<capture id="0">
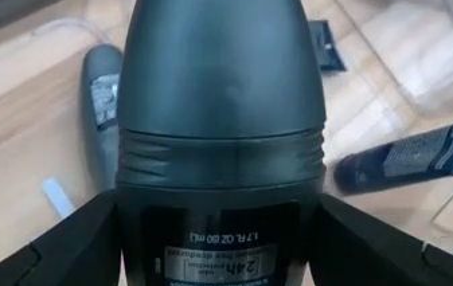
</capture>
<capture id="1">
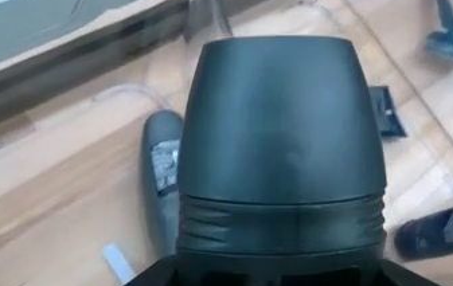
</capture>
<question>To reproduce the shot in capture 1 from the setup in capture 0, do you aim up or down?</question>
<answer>Up</answer>
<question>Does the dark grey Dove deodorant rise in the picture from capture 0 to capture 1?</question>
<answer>No</answer>
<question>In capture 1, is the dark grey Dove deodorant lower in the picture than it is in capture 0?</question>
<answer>Yes</answer>
